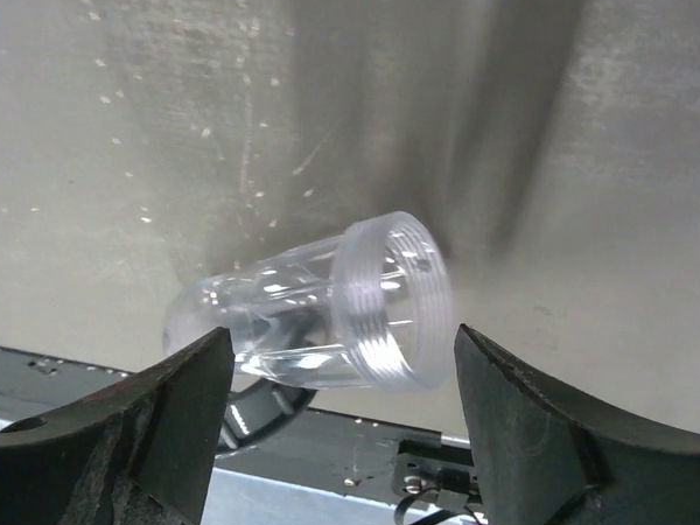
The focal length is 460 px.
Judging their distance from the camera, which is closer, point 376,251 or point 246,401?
point 376,251

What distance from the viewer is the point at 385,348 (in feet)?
0.439

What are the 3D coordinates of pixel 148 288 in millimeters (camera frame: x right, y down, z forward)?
(-99, 13, 225)

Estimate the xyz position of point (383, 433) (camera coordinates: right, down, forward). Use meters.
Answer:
(0.020, 0.104, 0.274)

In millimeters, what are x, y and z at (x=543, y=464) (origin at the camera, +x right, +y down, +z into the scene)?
(35, 37, 81)

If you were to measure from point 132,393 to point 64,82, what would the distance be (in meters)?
0.120

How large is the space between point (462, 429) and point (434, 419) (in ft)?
0.059

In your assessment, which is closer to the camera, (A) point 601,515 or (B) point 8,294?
(A) point 601,515

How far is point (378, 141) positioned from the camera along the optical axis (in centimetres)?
14.5

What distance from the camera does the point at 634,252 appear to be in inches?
6.00

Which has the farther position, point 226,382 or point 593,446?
point 226,382

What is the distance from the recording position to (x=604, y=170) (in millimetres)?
135

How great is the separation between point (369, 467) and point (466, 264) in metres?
0.196

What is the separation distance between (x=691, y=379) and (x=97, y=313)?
0.957ft

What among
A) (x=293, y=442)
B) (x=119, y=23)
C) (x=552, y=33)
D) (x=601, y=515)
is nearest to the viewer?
(x=601, y=515)

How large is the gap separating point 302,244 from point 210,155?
0.156 feet

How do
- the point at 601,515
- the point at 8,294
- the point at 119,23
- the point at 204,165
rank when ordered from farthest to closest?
the point at 8,294
the point at 204,165
the point at 119,23
the point at 601,515

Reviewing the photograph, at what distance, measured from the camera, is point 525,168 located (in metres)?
0.140

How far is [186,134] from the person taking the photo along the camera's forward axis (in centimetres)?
15.8

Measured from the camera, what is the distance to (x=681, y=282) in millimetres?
157

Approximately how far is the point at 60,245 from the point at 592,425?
0.756ft

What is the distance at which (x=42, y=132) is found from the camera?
0.171 meters

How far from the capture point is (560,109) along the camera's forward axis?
12.6cm
